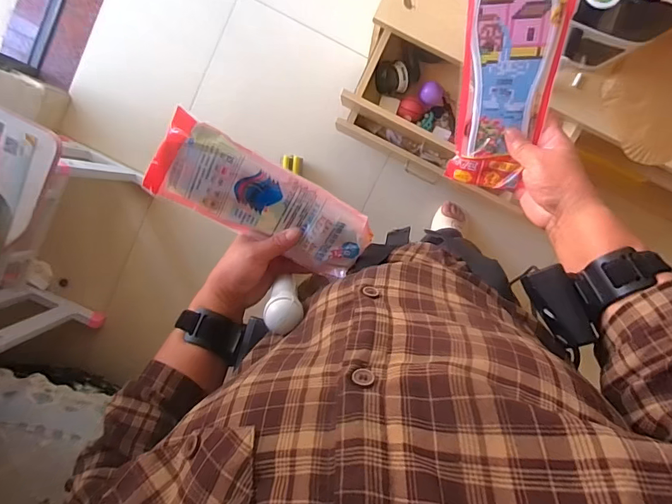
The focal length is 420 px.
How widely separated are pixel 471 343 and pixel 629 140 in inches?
33.64

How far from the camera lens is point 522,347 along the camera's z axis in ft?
0.81

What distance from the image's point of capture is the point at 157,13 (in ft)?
5.10

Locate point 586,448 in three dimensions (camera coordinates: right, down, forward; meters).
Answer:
(0.107, 0.084, 0.178)

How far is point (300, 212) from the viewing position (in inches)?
16.82

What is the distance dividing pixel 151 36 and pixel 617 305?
1774 mm

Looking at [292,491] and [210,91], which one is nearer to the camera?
[292,491]

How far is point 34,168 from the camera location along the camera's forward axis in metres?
0.68

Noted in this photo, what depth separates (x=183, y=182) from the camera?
42.7 centimetres

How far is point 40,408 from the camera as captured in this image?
1.08 metres

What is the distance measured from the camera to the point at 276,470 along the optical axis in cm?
21.0

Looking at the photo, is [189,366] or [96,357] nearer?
[189,366]

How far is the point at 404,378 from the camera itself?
0.752 ft

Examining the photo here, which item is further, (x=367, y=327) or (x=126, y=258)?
(x=126, y=258)

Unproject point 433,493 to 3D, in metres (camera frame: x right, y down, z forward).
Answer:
(0.042, 0.105, 0.183)

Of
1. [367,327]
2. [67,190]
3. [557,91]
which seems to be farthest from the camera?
[67,190]

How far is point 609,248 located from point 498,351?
0.588 feet

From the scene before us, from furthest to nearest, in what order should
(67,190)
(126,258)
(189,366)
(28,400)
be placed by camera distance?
1. (126,258)
2. (67,190)
3. (28,400)
4. (189,366)

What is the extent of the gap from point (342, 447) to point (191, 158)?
31.5 cm

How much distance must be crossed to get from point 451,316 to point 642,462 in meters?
0.14

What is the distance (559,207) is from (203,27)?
6.068 ft

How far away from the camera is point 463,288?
34.5 cm

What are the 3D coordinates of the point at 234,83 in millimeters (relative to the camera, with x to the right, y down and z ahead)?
(-337, -557, 1388)
